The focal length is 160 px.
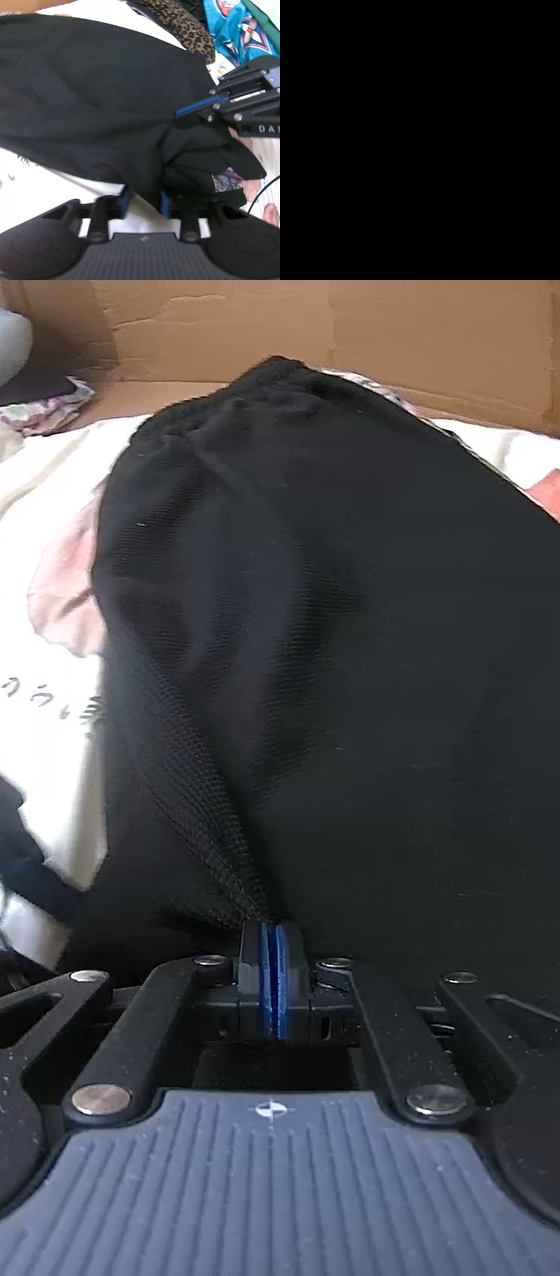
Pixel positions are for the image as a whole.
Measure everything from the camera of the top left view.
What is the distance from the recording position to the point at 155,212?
153mm

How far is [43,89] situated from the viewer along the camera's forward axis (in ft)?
0.504

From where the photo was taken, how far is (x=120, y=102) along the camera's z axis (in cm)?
19.0

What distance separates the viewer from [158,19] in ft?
1.159

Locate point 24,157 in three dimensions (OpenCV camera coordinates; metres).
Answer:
(-0.108, 0.014, 0.122)

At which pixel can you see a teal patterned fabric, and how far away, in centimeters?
(242, 36), 43.8 centimeters

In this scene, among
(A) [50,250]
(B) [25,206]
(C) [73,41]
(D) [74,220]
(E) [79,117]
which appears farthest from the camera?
(C) [73,41]

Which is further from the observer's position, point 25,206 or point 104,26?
point 104,26

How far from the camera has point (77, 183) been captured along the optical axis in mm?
135

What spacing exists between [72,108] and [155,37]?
11.82 inches

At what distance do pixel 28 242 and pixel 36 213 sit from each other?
0.276 ft

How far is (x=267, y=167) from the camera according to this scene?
295mm

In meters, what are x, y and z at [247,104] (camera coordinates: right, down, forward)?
(0.078, -0.027, 0.096)

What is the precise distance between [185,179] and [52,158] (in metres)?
0.135

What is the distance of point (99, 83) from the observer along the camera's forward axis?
19.2 centimetres

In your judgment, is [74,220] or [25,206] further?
[25,206]

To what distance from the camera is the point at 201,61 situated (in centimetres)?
33.1

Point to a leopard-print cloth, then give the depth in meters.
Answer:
(186, 28), 0.338 meters

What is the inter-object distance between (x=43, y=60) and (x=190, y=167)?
0.239 metres
